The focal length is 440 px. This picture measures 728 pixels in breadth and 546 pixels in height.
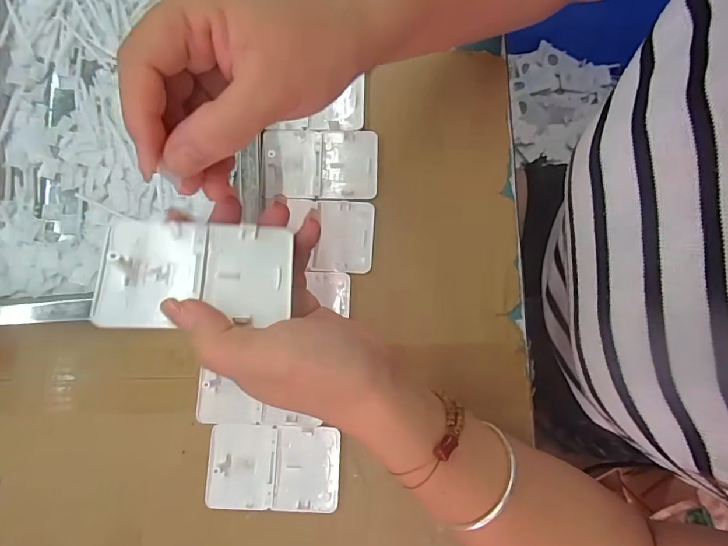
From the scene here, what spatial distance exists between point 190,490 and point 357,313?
0.160 m

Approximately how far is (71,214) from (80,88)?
10.1 cm

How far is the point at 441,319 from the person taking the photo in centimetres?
30.8

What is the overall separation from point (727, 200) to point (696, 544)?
0.193 metres

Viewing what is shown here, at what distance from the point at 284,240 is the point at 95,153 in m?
0.200

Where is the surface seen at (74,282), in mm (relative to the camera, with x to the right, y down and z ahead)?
(-201, 6, 310)

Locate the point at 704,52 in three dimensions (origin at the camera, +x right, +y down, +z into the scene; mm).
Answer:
(154, -100, 198)

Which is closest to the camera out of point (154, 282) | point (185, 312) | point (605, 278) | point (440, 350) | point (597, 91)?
point (185, 312)

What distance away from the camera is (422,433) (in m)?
0.212

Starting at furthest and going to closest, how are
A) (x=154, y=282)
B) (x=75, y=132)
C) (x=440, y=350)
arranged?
(x=75, y=132) → (x=440, y=350) → (x=154, y=282)

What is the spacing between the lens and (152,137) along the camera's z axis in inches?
7.13

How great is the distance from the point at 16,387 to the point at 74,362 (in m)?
0.043

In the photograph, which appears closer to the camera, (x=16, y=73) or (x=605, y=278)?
(x=605, y=278)

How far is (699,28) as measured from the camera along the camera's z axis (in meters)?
0.202

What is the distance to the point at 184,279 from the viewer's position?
20.9cm

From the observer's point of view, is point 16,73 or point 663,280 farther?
point 16,73

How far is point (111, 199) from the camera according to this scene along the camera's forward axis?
1.067 ft

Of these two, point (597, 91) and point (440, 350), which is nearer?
point (440, 350)

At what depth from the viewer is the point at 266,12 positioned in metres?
0.184

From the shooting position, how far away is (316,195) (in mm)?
327

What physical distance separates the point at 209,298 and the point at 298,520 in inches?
6.51

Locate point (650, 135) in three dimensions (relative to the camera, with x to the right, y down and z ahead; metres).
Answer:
(0.143, -0.069, 0.219)

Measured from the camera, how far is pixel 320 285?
0.312 m
